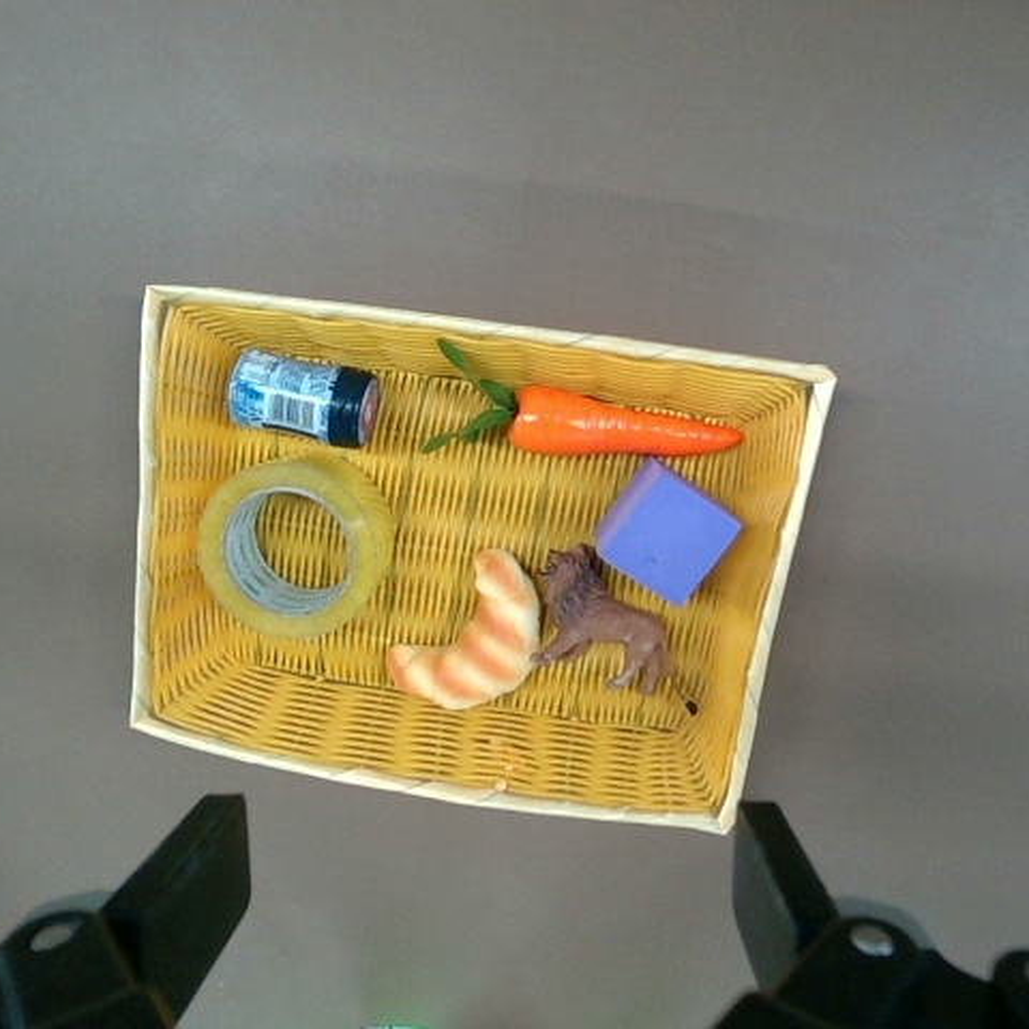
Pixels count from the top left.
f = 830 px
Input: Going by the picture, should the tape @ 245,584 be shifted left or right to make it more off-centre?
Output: left
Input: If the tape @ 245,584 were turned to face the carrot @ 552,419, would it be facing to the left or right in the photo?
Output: right
